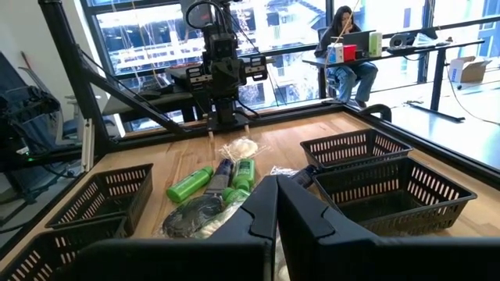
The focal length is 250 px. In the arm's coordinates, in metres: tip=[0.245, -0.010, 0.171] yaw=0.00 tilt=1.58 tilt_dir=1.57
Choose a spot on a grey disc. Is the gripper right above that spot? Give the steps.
Grey disc: pixel (191, 217)
Where the gripper would land: below the image
Offset right in the image: about -0.133 m
Offset up in the image: about 0.224 m
Image right, in the arm's axes = (cos(yaw), sin(yaw)) = (cos(0.00), sin(0.00)) = (1.000, 0.000)
Image up, in the arm's axes = (-sin(yaw), cos(yaw)) = (0.000, 1.000)
Move = offset right * image right + offset up * image up = -0.133 * (1.000, 0.000) + 0.224 * (0.000, 1.000) = (-0.133, 0.224) m
Goal = tip + move = (0.245, -0.010) + (-0.133, 0.224) = (0.112, 0.214) m
Length of the move = sqrt((-0.133)^2 + 0.224^2) = 0.261 m
Lined up (within 0.02 m)? 0.261 >= 0.02, so no
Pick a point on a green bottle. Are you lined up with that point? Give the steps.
Green bottle: pixel (190, 185)
Where the gripper would land: below the image
Offset right in the image: about -0.153 m
Offset up in the image: about 0.304 m
Image right, in the arm's axes = (cos(yaw), sin(yaw)) = (cos(0.00), sin(0.00)) = (1.000, 0.000)
Image up, in the arm's axes = (-sin(yaw), cos(yaw)) = (0.000, 1.000)
Move = offset right * image right + offset up * image up = -0.153 * (1.000, 0.000) + 0.304 * (0.000, 1.000) = (-0.153, 0.304) m
Goal = tip + move = (0.245, -0.010) + (-0.153, 0.304) = (0.092, 0.294) m
Length of the move = sqrt((-0.153)^2 + 0.304^2) = 0.340 m
Lined up (within 0.02 m)? 0.340 >= 0.02, so no
